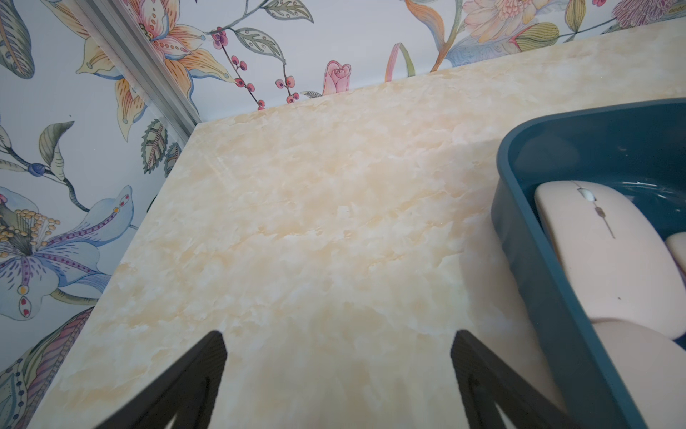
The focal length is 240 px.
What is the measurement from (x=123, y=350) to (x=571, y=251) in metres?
0.35

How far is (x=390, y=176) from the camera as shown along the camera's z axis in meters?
0.26

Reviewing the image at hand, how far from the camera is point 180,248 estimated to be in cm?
25.6

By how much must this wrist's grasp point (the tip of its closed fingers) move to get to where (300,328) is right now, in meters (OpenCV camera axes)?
(-0.031, 0.035, 0.089)

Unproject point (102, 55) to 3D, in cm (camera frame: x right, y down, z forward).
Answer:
(-31.8, -19.2, 31.9)

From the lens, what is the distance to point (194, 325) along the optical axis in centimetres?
20.2

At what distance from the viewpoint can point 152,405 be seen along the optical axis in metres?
0.06

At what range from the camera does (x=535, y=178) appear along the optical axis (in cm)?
20.2

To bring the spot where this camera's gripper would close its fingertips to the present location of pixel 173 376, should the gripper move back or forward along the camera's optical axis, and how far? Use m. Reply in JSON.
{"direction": "back", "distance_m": 0.025}

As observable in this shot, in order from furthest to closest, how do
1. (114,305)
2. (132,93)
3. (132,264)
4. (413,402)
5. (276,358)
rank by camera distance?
(132,93) > (132,264) > (114,305) > (276,358) > (413,402)

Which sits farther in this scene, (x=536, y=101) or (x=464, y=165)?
(x=536, y=101)

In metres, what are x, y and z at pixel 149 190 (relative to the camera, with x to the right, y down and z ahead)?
(-0.286, -0.026, 0.360)

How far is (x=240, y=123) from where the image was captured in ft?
1.29

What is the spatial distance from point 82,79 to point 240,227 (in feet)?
0.88

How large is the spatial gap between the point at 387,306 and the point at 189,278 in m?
0.19

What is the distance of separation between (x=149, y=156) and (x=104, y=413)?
0.31m

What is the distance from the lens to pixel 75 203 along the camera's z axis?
0.27 m

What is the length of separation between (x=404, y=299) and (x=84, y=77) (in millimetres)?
438

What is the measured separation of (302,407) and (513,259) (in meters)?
0.17

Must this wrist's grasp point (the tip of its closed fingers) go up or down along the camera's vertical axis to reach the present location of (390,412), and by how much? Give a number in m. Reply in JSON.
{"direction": "down", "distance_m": 0.064}

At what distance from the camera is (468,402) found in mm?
85

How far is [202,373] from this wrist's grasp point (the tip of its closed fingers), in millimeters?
49

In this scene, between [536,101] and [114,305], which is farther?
[536,101]

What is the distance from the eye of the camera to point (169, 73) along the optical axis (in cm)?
38.9

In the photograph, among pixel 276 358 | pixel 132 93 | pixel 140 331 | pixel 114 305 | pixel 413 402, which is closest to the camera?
pixel 413 402

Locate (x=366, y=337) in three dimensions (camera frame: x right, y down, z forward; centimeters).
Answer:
(1.8, 8.5, 17.2)

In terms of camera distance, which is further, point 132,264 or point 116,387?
point 132,264
